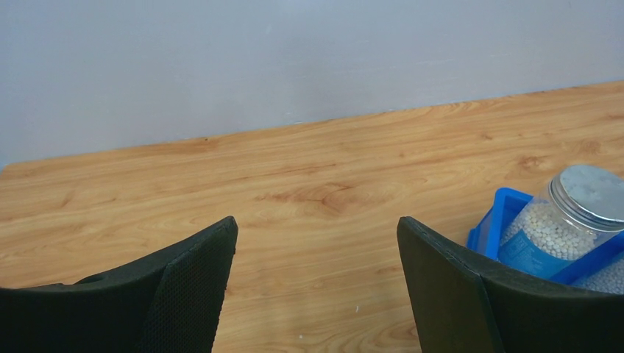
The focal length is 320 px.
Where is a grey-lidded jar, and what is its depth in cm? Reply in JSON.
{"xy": [570, 218], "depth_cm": 24.1}
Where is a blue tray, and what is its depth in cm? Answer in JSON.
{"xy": [510, 198], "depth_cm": 32.5}
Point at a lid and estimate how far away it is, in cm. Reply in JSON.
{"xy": [586, 187], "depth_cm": 24.3}
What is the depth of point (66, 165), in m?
0.443
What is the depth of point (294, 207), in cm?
41.0
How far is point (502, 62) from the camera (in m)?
0.505
